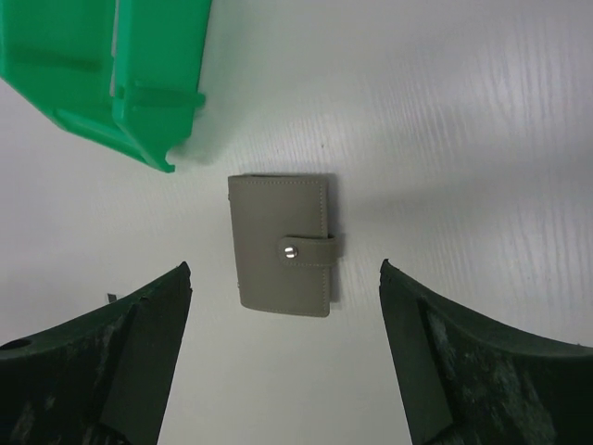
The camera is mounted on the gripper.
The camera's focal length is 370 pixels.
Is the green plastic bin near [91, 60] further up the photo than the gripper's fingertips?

Yes.

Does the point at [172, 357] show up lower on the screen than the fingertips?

Yes.

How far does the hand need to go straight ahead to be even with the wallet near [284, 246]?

The wallet near [284, 246]: 7.6 centimeters.

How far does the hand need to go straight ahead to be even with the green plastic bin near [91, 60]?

The green plastic bin near [91, 60]: 21.3 centimeters.

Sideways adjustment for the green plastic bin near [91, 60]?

From here, 16.3 centimeters left.

